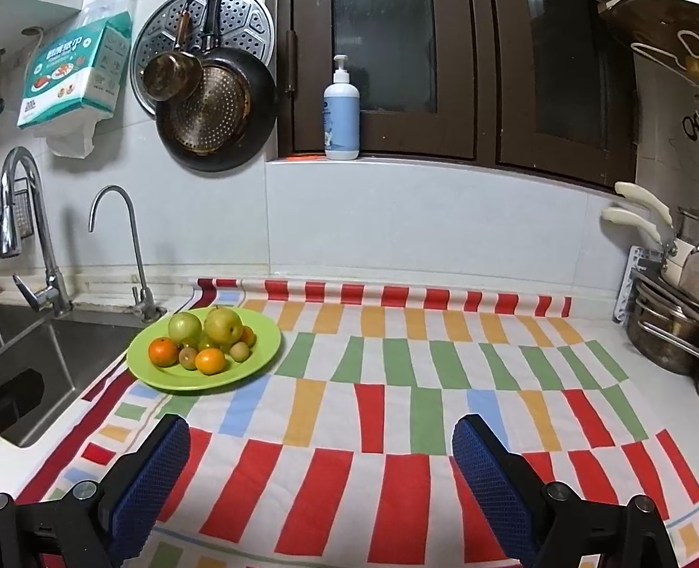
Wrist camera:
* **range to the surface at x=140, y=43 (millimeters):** 471
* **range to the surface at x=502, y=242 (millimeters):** 585
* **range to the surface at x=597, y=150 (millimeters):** 558
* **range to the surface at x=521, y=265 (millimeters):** 597
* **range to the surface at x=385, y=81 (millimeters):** 573
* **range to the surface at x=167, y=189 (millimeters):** 589
